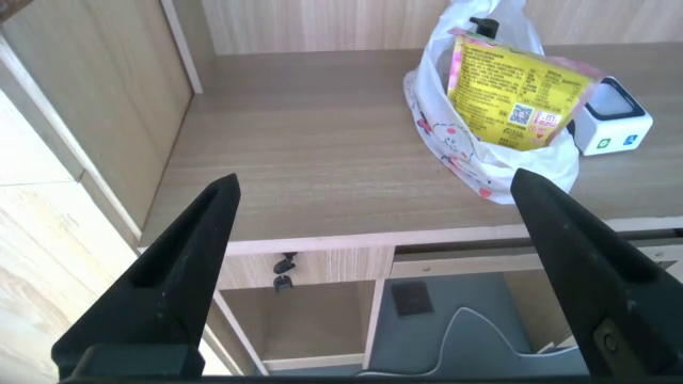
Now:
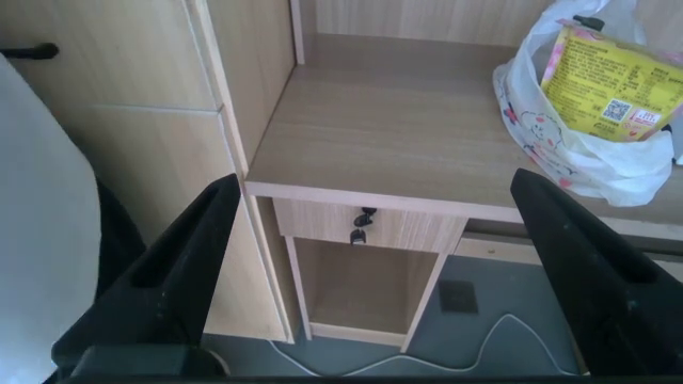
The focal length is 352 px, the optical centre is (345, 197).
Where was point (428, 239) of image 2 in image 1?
[360, 269]
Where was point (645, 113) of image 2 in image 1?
[547, 115]
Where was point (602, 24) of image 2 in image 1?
[497, 24]
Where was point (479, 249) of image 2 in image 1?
[415, 268]
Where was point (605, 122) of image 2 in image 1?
[513, 126]
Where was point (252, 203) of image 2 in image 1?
hidden
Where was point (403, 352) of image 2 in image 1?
[366, 369]
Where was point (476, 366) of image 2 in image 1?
[439, 365]
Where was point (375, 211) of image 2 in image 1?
[295, 254]
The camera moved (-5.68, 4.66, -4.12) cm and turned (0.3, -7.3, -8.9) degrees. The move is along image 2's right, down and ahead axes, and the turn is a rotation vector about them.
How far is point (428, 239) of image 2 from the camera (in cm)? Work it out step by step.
In image 1: (360, 269)
Lens distortion: small
Corrected for the turn = (360, 269) rotated by (-0.3, 7.3, 8.9) degrees = (394, 277)
Disparity in y = 277 − 239 = 38 px
Pixels from centre = 277 − 197 = 80 px
Depth = (focal length × move down − pixels from centre × move ahead) ÷ disparity = (352 × 4.66 − 80 × (-4.12)) ÷ 38 = (1640.32 − (-329.6)) ÷ 38 = 1969.92 ÷ 38 = 51.8 cm
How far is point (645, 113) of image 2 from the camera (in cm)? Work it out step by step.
In image 1: (547, 115)
Lens distortion: small
Corrected for the turn = (547, 115) rotated by (-0.3, 7.3, 8.9) degrees = (623, 148)
Disparity in y = 148 − 113 = 35 px
Pixels from centre = 148 − 197 = -49 px
Depth = (focal length × move down − pixels from centre × move ahead) ÷ disparity = (352 × 4.66 − (-49) × (-4.12)) ÷ 35 = (1640.32 − 201.88) ÷ 35 = 1438.44 ÷ 35 = 41.1 cm
